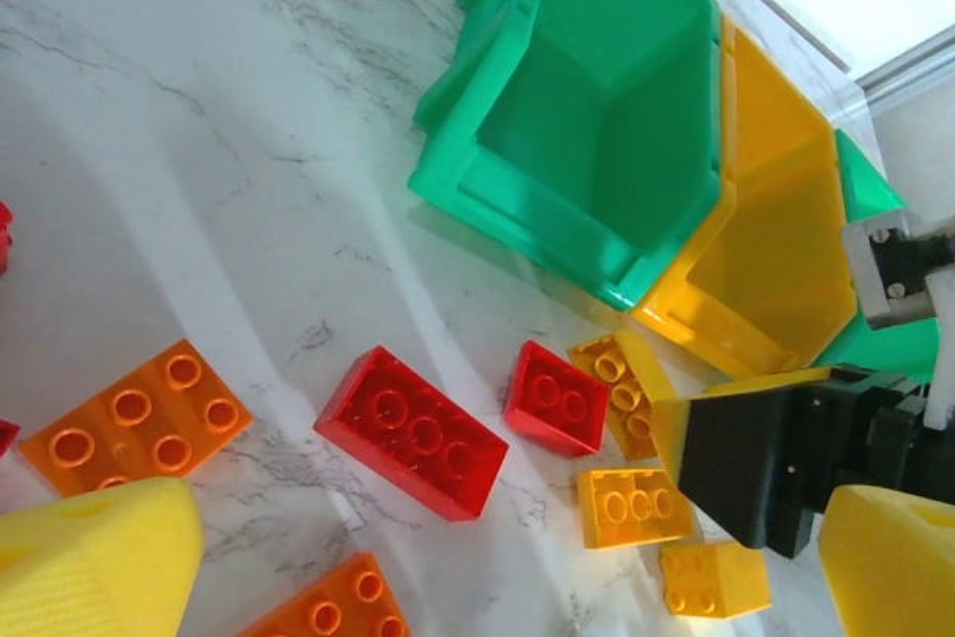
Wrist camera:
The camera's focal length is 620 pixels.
### The arm must reach the orange brick @ (135, 419), starting from the long red brick @ (411, 432); which direction across the image is that, left or right?
left

### Suppose the orange brick @ (135, 419) leans over sideways onto the long red brick @ (411, 432). Which side of the orange brick @ (135, 419) should be propped, left or right, camera's view?
right

### A laser rangefinder at the camera fires one pulse that strikes both the orange brick @ (135, 419) and the square red brick @ (557, 399). Does the reflection off the orange brick @ (135, 419) come back later?
no

